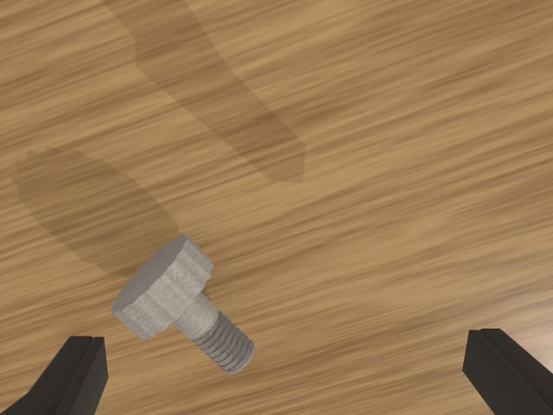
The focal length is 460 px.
Depth of the bolt at (174, 292) from the viewer in centimetres? Answer in JSON.
=> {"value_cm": 11.3}
What's the distance from my viewpoint to point (433, 288) in centimetres? Answer in JSON.
=> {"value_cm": 15.0}
Which has the larger distance to the camera, point (534, 340) or point (196, 131)? Answer in JSON.
=> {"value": "point (534, 340)"}
Along the viewing direction, how far away is point (541, 142) in centimetres? Answer in JSON.
=> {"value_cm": 13.7}
Compute the norm of the vector from point (541, 142) to the bolt at (174, 292). Answer in centimetres. Answer in JSON.
=> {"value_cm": 11.1}
